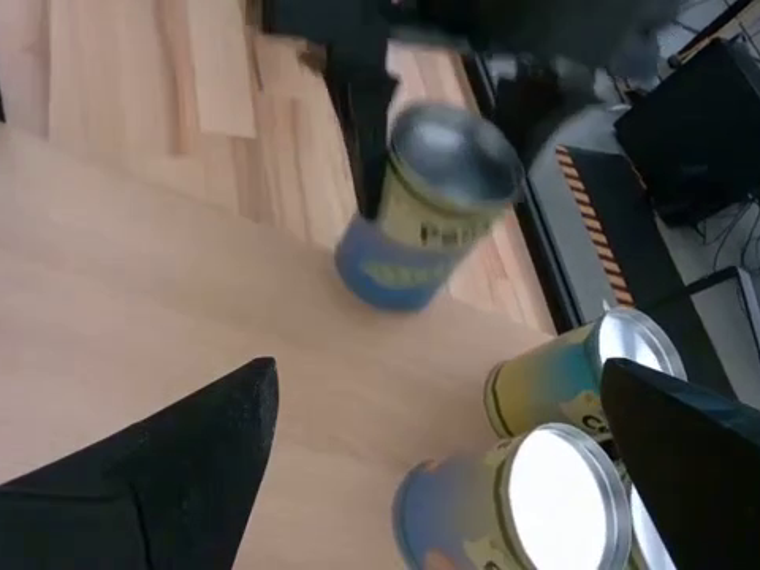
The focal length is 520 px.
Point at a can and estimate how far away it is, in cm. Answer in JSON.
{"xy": [428, 214], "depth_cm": 24.8}
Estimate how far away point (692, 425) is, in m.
0.080
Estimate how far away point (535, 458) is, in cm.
22.2
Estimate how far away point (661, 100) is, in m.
2.253
